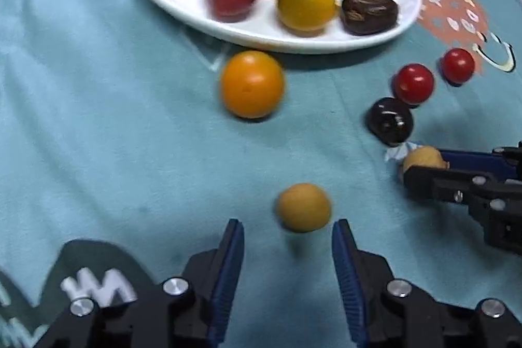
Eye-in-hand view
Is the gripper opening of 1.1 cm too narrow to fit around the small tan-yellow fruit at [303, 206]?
Yes
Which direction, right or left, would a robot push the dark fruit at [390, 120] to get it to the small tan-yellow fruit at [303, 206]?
Left
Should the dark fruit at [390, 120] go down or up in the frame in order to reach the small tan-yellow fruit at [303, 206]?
Down
